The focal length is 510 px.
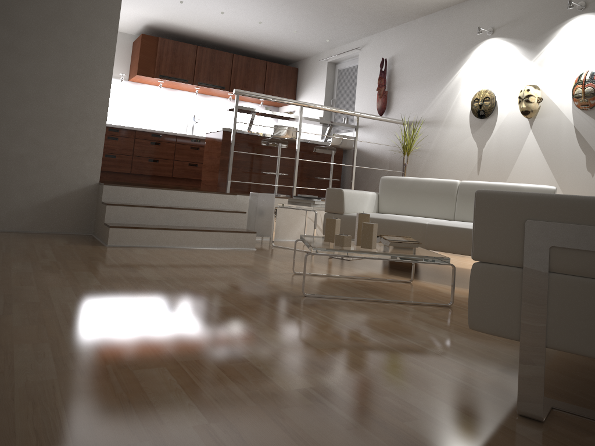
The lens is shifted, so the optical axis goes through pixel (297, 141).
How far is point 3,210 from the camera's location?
409 centimetres

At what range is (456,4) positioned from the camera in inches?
229

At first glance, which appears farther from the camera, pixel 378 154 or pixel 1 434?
pixel 378 154

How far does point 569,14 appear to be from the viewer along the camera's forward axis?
4586 mm

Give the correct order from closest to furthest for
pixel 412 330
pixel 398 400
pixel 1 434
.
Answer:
pixel 1 434 → pixel 398 400 → pixel 412 330

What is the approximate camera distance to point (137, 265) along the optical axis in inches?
120

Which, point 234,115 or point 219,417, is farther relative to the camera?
point 234,115

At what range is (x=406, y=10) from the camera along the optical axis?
614cm

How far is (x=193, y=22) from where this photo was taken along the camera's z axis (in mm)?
7327

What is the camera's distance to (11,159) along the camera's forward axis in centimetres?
413

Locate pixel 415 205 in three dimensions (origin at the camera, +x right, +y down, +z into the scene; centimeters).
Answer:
(102, 55, 439)

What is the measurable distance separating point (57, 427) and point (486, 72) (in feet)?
16.8

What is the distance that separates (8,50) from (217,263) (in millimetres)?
2507

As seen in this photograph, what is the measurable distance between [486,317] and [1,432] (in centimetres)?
117

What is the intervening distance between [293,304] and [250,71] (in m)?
6.46

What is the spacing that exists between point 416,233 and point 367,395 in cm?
245

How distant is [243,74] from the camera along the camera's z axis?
331 inches

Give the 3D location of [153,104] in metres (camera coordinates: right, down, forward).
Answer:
(-2.35, -0.60, 8.30)

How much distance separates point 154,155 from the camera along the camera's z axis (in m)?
7.64

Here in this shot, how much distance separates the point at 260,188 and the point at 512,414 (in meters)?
5.41

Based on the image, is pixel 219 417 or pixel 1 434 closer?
pixel 1 434

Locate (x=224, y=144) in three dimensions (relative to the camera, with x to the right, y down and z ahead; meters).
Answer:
(-0.92, 0.04, 6.40)

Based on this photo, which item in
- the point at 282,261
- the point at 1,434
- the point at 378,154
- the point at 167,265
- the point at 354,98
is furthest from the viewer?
the point at 354,98
